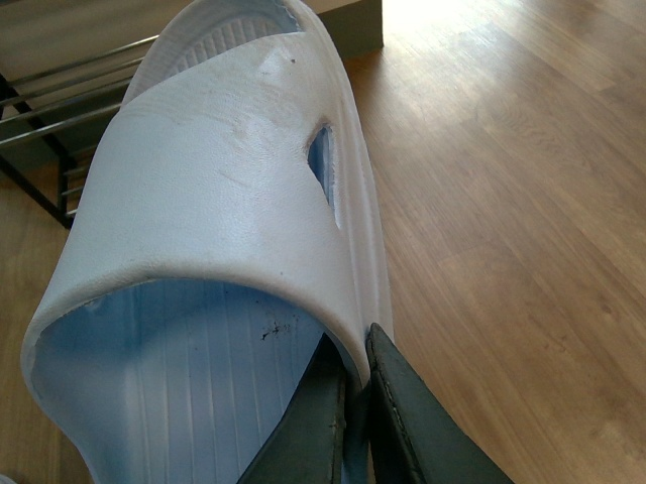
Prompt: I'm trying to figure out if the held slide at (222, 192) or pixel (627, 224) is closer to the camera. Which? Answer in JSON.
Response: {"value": "held slide at (222, 192)"}

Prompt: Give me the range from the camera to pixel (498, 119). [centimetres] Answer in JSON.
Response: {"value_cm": 72.1}

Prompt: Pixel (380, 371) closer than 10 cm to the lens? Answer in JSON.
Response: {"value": true}

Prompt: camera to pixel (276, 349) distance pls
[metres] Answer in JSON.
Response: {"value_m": 0.135}

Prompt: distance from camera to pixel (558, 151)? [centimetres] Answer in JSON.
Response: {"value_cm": 66.1}

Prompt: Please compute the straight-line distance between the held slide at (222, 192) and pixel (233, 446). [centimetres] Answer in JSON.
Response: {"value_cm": 8.8}

